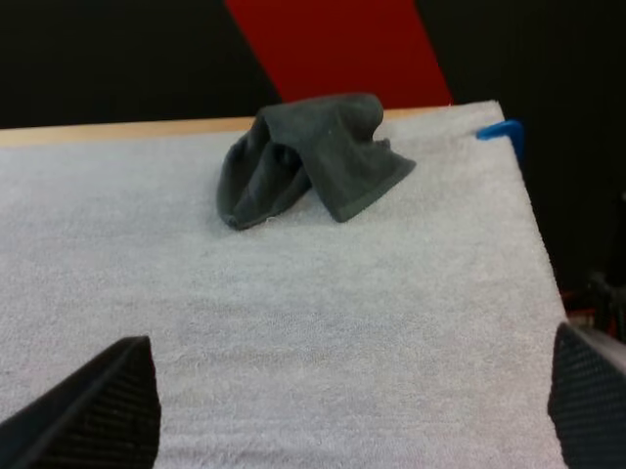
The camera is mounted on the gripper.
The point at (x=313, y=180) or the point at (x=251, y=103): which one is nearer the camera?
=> point at (x=313, y=180)
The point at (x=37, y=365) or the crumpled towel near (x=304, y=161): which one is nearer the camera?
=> point at (x=37, y=365)
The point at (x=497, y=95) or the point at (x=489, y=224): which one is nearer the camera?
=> point at (x=489, y=224)
